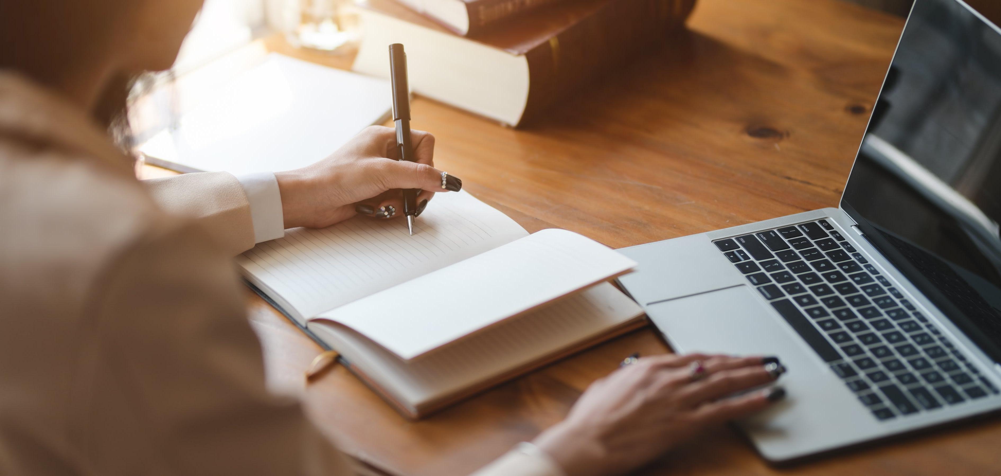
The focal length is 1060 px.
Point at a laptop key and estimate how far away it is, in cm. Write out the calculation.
Pixel: (807, 330)
Edge pixels: (773, 301), (839, 359)
Size in the image = sqrt((839 - 773)^2 + (359 - 301)^2) = 88 px
Actual size: about 6.0 cm
Depth = focal length * actual size / size in the image = 1060 * 6.0 / 88 = 72.3 cm
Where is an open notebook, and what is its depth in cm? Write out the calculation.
Pixel: (445, 297)
Edge pixels: (243, 272), (640, 309)
Size in the image = sqrt((640 - 243)^2 + (309 - 272)^2) = 399 px
Actual size: about 27.7 cm
Depth = focal length * actual size / size in the image = 1060 * 27.7 / 399 = 73.6 cm
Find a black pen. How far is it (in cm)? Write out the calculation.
Pixel: (403, 123)
Edge pixels: (395, 43), (411, 234)
Size in the image = sqrt((411 - 395)^2 + (234 - 43)^2) = 192 px
Actual size: about 15.7 cm
Depth = focal length * actual size / size in the image = 1060 * 15.7 / 192 = 86.7 cm
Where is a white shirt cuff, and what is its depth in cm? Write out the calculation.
Pixel: (264, 205)
Edge pixels: (256, 173), (272, 239)
Size in the image = sqrt((272 - 256)^2 + (239 - 173)^2) = 68 px
Actual size: about 5.2 cm
Depth = focal length * actual size / size in the image = 1060 * 5.2 / 68 = 81.1 cm
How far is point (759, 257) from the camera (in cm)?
80.2
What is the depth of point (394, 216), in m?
0.855
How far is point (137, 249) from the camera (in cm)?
51.5
